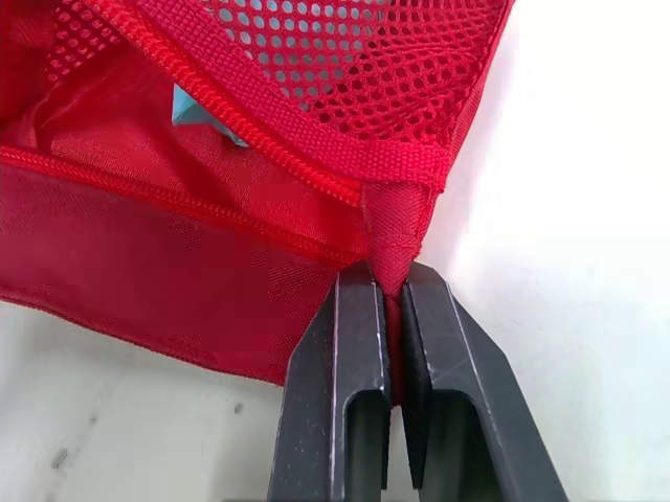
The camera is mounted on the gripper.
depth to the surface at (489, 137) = 4.8 inches
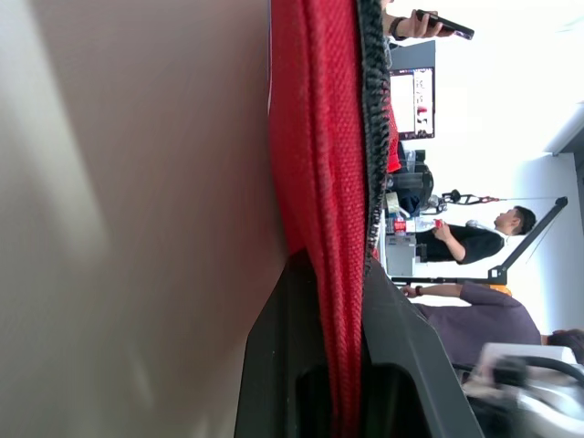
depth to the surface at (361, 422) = 2.3 inches
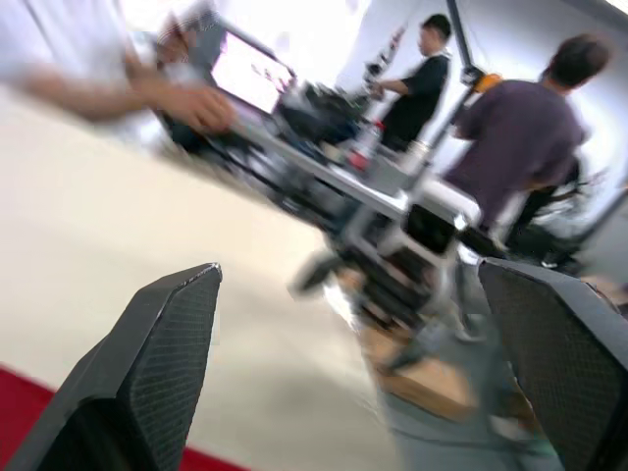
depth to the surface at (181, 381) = 3.0 inches
